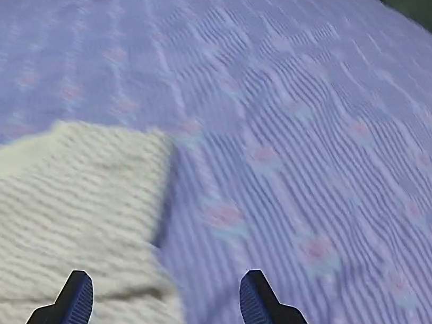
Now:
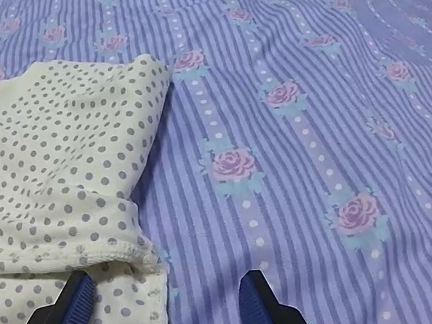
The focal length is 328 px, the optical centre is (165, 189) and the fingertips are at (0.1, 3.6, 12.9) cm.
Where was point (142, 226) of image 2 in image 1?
[161, 263]
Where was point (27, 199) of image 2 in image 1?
[69, 241]
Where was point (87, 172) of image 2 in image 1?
[117, 222]
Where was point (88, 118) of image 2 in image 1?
[114, 179]
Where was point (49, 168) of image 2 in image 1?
[85, 218]
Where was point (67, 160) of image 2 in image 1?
[100, 212]
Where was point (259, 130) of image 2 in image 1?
[244, 188]
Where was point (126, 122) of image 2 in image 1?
[144, 184]
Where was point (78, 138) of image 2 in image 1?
[107, 195]
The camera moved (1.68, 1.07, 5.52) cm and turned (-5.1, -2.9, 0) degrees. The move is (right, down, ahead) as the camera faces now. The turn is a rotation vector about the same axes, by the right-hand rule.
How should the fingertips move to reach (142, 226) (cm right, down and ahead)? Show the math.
In image 1: (161, 263)
Lens distortion: small
With the camera's turn undone = (161, 263) rotated by (5.1, 2.9, 0) degrees = (178, 233)
Shift in x = 178 - 142 = 36 px
Pixels from centre = 178 - 165 = 13 px
Depth = (focal length · move right - pixels from centre · move ahead) / shift = (328 · 1.68 - 13 · 5.52) / 36 = (551.04 - 71.76) / 36 = 479.28 / 36 = 13.3 cm
Right of the camera = (x - centre x) · depth / focal length = (142 - 165) · 13.3 / 328 = -0.9 cm
Down from the camera = (y - centre y) · depth / focal length = (226 - 189) · 13.3 / 328 = 1.5 cm
From the fingertips = (right, down, depth) - fingertips = (-0.9, 1.5, 13.3) - (0.1, 3.6, 12.9) = (-1.0, -2.1, 0.4) cm
Is that point where the fingertips would close? no
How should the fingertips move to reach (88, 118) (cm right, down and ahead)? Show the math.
In image 1: (114, 179)
Lens distortion: small
With the camera's turn undone = (114, 179) rotated by (5.1, 2.9, 0) degrees = (131, 150)
Shift in x = 131 - 88 = 43 px
Pixels from centre = 131 - 165 = -34 px
Depth = (focal length · move right - pixels from centre · move ahead) / shift = (328 · 1.68 - (-34) · 5.52) / 43 = (551.04 - (-187.68)) / 43 = 738.72 / 43 = 17.2 cm
Right of the camera ≈ -4.2 cm
Down from the camera ≈ -3.9 cm
From the fingertips = (right, down, depth) - fingertips = (-4.2, -3.9, 17.2) - (0.1, 3.6, 12.9) = (-4.3, -7.5, 4.3) cm
Is that point where the fingertips would close? no
